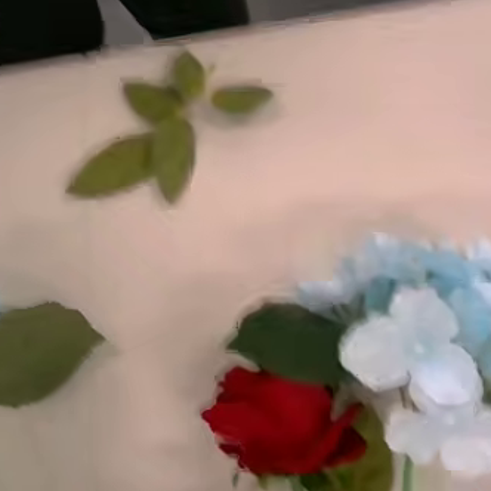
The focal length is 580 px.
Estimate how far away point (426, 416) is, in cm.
28.5
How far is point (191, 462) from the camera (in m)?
0.37
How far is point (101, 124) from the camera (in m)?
0.44
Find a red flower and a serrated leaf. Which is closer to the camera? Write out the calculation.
Red flower: pixel (265, 422), depth ≈ 31.0 cm
Serrated leaf: pixel (117, 166), depth ≈ 42.9 cm
Depths: 31.0 < 42.9
Closer to the camera: red flower
